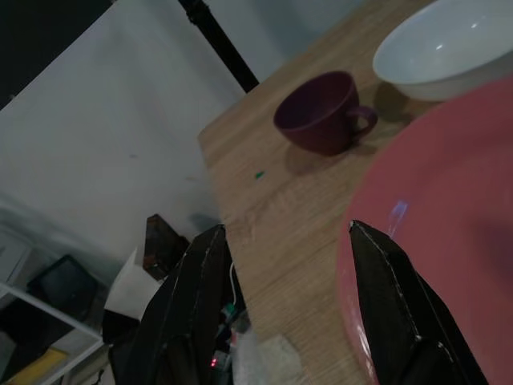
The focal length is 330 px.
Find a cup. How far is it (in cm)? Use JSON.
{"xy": [310, 107], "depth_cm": 39.1}
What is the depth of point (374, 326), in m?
0.087
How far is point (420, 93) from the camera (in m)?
0.308
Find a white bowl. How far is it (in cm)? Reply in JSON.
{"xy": [453, 47], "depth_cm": 35.4}
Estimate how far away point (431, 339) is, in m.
0.065
